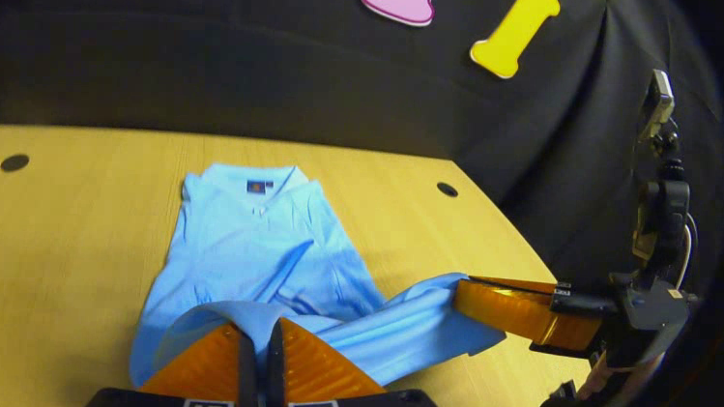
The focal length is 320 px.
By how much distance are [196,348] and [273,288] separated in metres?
0.216

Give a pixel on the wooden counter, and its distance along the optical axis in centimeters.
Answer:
(35, 274), 17.9 centimeters

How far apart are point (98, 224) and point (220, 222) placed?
0.157m

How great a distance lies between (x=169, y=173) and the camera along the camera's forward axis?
0.390m

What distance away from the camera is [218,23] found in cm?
31.1

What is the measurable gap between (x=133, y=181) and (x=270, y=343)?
37.6cm

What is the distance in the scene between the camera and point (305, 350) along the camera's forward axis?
112 mm

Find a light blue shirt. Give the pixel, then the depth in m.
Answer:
(267,254), 0.351 m

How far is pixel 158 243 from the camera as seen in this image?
0.971ft

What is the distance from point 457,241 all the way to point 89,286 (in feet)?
1.774

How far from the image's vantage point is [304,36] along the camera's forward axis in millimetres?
382

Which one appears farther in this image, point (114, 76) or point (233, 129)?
point (233, 129)

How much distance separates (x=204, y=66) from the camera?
36.2 cm

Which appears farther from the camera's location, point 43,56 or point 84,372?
point 43,56

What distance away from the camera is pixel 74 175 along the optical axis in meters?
0.300

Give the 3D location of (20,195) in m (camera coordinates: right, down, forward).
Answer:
(-0.439, -0.001, 0.225)

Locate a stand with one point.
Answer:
(657, 206)

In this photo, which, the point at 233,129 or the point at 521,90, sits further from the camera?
the point at 521,90

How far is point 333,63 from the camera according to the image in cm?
44.2

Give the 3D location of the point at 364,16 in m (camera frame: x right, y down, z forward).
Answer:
(0.025, -0.305, 0.386)
